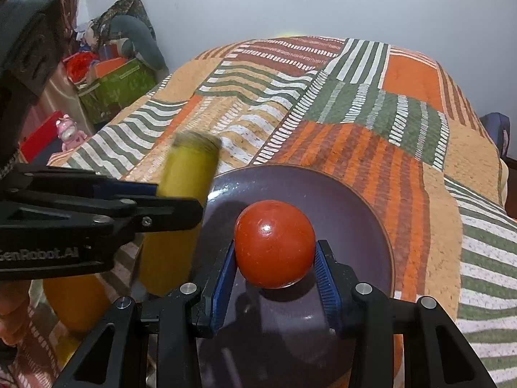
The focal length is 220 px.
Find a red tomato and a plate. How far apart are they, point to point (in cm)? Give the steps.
Red tomato: at (275, 239), depth ≈ 10.1 cm
Plate: at (275, 353), depth ≈ 10.7 cm
Offset in the image plane ≈ 7.3 cm
Depth offset = 10.7 − 10.1 = 0.6 cm
Straight-line distance = √(offset in the image plane² + depth offset²) = √(7.3² + 0.6²) = 7.3 cm
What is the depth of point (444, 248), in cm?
13.6
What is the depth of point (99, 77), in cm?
86.9
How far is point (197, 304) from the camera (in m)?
0.071
